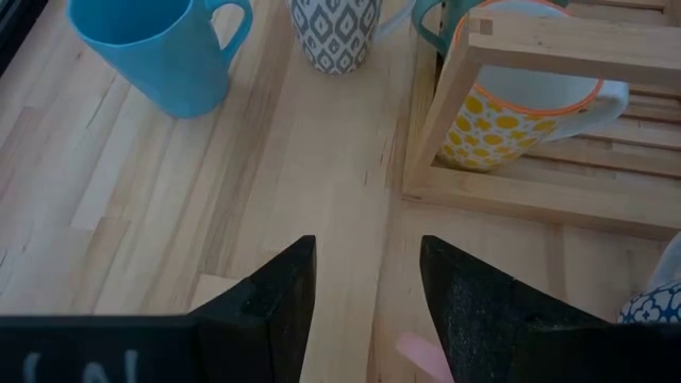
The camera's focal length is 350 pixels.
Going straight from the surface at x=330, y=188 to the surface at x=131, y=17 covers 21.1 centimetres.
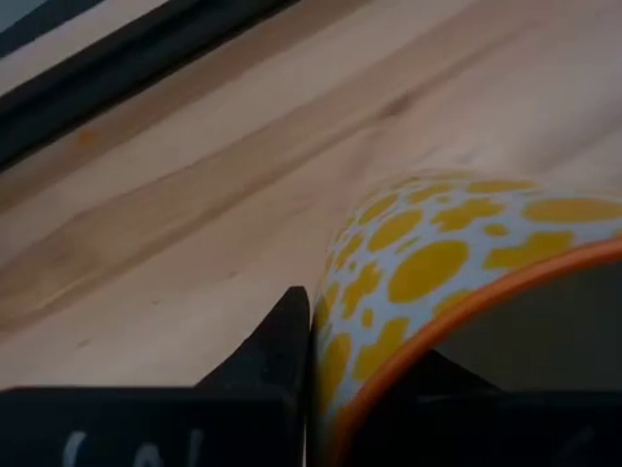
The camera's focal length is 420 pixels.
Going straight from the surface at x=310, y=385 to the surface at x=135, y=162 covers 15.0 centimetres.
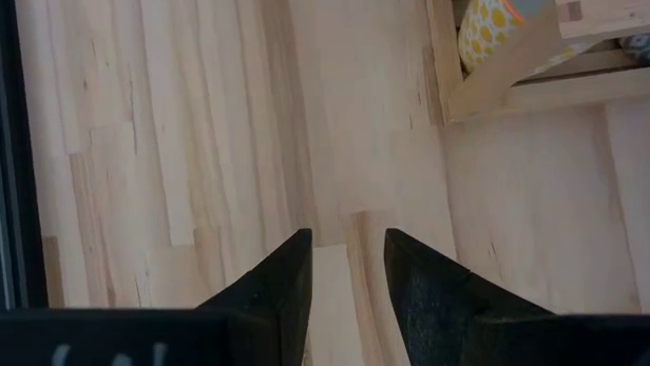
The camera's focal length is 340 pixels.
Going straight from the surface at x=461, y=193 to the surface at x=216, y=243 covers 22.4 centimetres.
